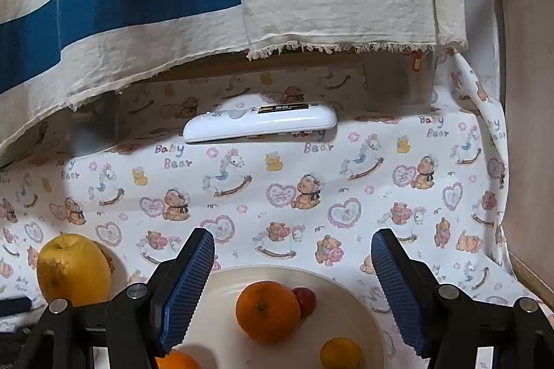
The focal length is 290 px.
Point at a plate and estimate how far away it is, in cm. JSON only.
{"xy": [236, 364], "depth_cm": 17.9}
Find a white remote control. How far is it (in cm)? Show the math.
Location: (284, 117)
Edges: (184, 128), (335, 113)
Size in pixels = sqrt((335 - 184)^2 + (128 - 113)^2) = 152 px
Physical size: about 13.9 cm
Distance from the camera = focal length * physical size / size in pixels = 290 * 13.9 / 152 = 26.5 cm
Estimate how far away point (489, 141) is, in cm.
28.2
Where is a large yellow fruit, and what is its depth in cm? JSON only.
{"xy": [72, 268], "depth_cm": 20.3}
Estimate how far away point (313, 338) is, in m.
0.200
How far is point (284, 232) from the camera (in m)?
0.295
